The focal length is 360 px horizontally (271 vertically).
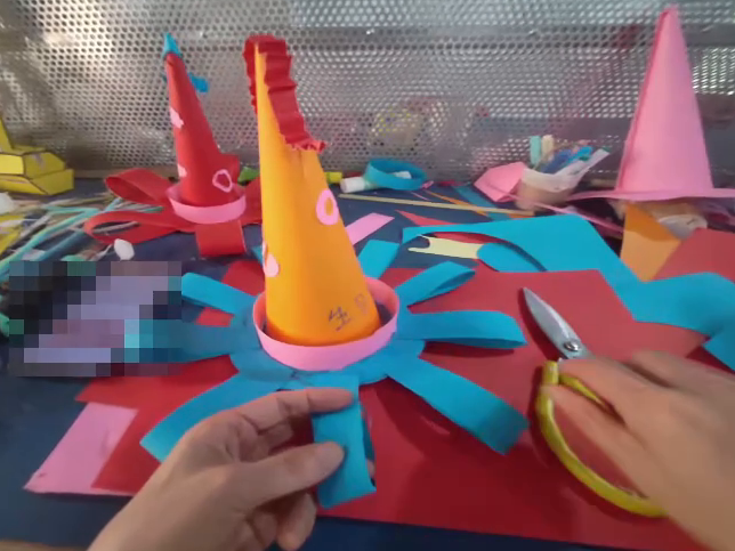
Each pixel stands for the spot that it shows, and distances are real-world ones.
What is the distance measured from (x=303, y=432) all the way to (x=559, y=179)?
47.2cm

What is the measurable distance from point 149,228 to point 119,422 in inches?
12.08

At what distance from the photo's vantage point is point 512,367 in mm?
299

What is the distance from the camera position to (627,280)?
0.381 metres

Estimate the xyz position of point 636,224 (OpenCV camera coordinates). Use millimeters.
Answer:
(295, -77, 437)

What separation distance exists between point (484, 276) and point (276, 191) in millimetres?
269

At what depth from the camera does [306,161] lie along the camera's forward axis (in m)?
0.177

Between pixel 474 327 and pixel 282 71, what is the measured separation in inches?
10.52

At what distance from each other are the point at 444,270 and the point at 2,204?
61.1 cm

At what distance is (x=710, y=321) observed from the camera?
1.121 ft

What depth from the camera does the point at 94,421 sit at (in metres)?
0.227

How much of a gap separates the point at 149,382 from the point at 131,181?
1.228 ft

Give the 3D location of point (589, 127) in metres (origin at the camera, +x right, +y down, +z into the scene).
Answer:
(0.373, -0.337, 0.642)

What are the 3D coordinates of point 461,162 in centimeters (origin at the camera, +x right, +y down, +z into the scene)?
(16.1, -26.2, 63.4)

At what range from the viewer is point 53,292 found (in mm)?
334

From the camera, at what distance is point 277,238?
206 millimetres

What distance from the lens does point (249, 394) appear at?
0.775 feet

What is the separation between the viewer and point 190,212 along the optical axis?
1.488 feet
